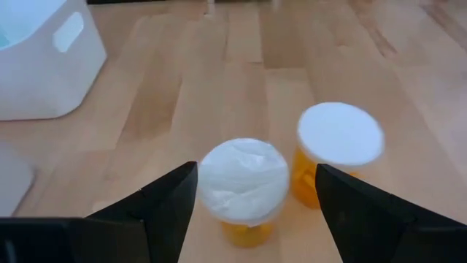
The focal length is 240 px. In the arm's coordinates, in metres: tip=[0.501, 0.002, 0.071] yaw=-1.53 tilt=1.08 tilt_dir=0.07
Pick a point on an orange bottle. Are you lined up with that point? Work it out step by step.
Orange bottle: at (244, 185)
Where the gripper would land, going straight down: (257, 175)
Offset right in the picture ~ -0.006 m
Offset up in the picture ~ -0.006 m
Picture right, in the arm's axes = (cos(yaw), sin(yaw)) = (cos(-1.53), sin(-1.53)) = (0.041, -0.999)
Picture up, in the arm's axes = (-sin(yaw), cos(yaw)) = (0.999, 0.041)
Move = offset right * picture right + offset up * picture up = -0.006 * (0.041, -0.999) + (-0.006) * (0.999, 0.041) = (-0.006, 0.006) m
Goal = tip + move = (0.501, 0.002) + (-0.006, 0.006) = (0.495, 0.008) m
Length of the move = sqrt((-0.006)**2 + 0.006**2) = 0.008 m
Lined up (within 0.02 m)? 0.008 < 0.02, so yes
